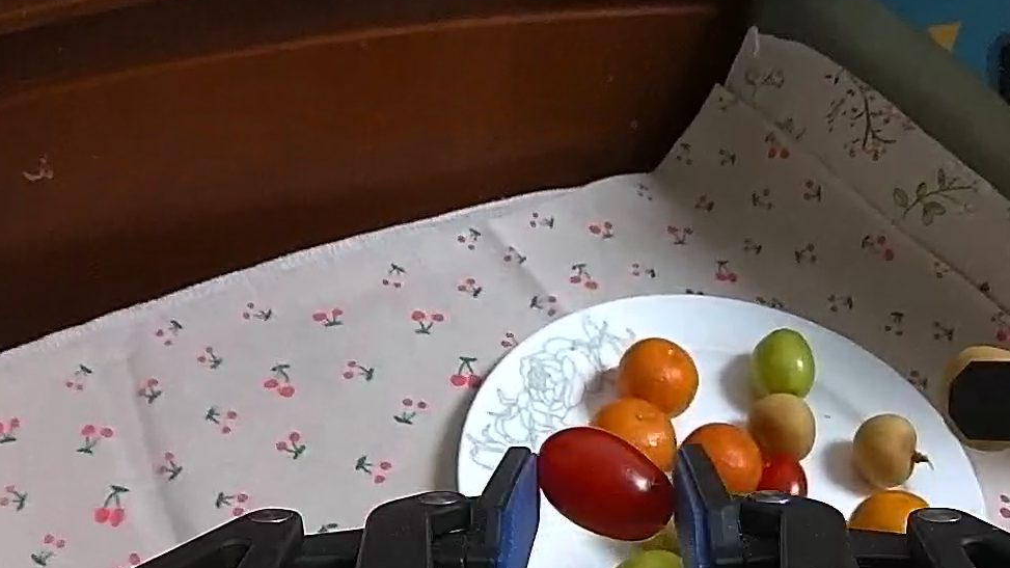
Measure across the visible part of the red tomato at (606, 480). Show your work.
Physical span ≈ 1.9 cm
Edge pixels: (577, 525), (630, 444)
Apparent span = √((630 − 577)² + (525 − 444)²) = 97 px
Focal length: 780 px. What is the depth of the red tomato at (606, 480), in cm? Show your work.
Depth = focal length × physical span ÷ apparent span = 780 × 1.9 ÷ 97 = 15.3 cm
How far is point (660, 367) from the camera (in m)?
0.29
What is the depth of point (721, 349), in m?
0.34
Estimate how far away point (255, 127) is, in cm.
32.1
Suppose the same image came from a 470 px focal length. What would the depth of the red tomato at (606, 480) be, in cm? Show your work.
Depth = focal length × physical span ÷ apparent span = 470 × 1.9 ÷ 97 = 9.2 cm
